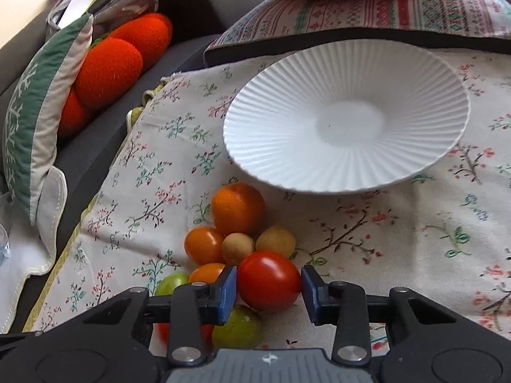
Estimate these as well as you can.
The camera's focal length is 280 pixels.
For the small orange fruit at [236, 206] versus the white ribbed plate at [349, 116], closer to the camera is the small orange fruit.
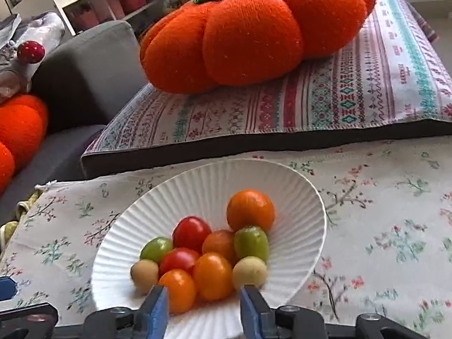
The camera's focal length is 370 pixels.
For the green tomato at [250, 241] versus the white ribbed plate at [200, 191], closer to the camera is the green tomato.
